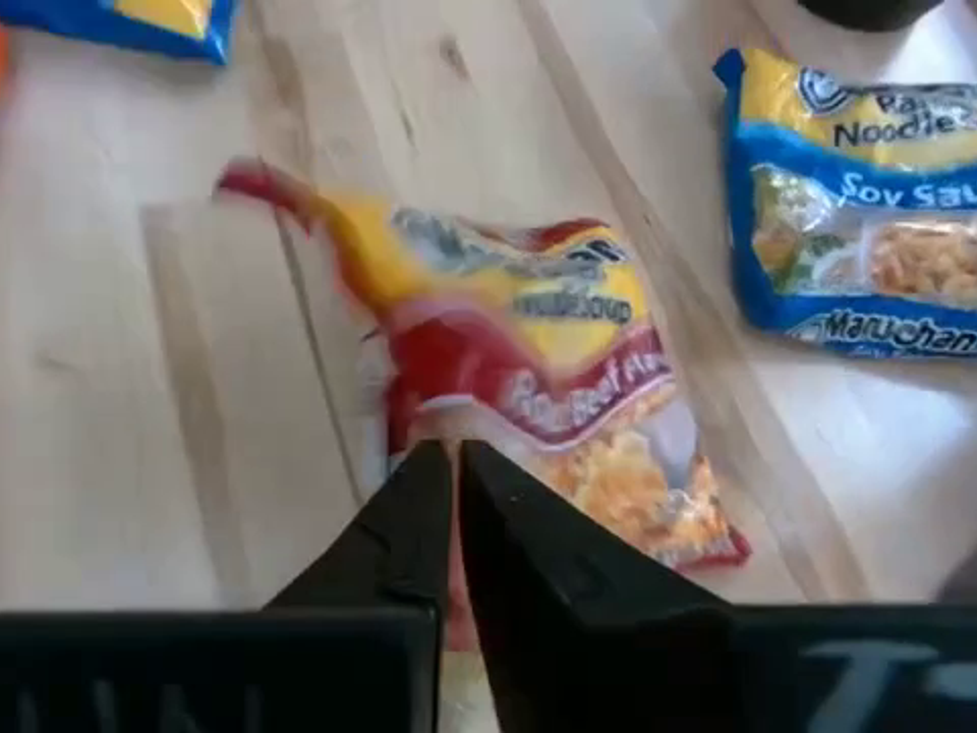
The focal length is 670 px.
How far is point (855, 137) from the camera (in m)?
0.233
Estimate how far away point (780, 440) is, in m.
0.218
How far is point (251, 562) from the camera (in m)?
0.187
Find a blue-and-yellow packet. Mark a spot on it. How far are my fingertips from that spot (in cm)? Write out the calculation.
Where the fingertips would meet: pixel (467, 475), depth ≈ 10.9 cm
Blue-and-yellow packet: pixel (892, 176), depth ≈ 23.1 cm
Ahead = object depth − fingertip depth = 23.1 − 10.9 = 12.2 cm
Right of the fingertips ≈ 16.2 cm
Down from the fingertips ≈ -8.4 cm
Distance = √(ahead² + right² + down²) = √(12.2² + 16.2² + (-8.4)²) = 22.0 cm
